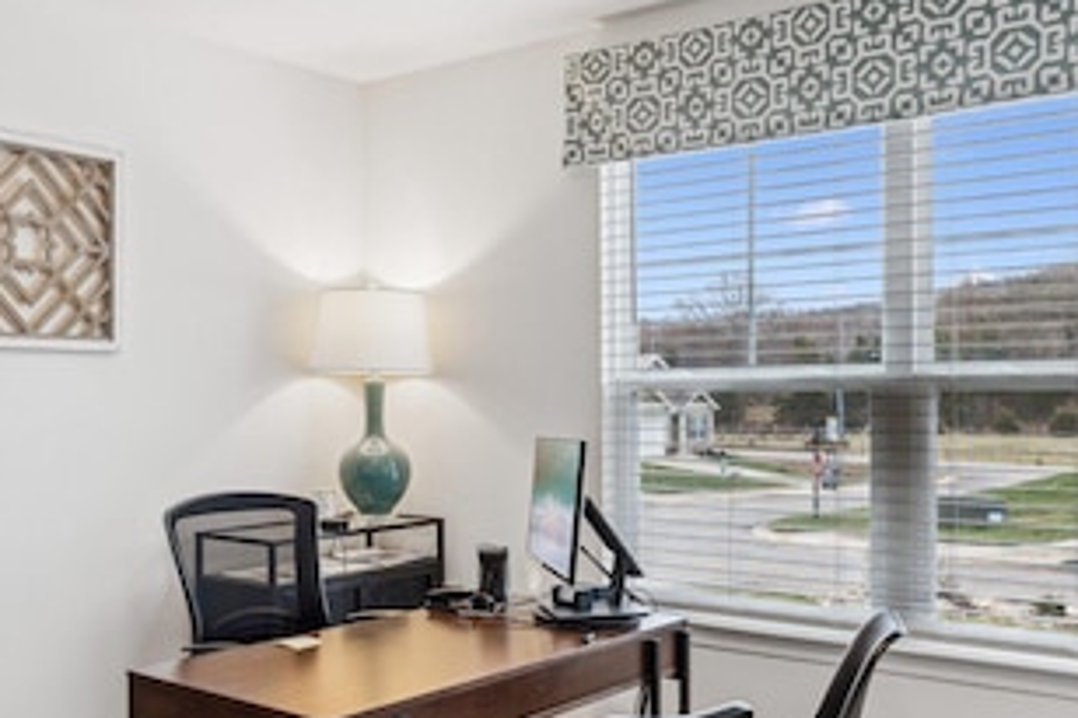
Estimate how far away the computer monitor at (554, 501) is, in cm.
294.3
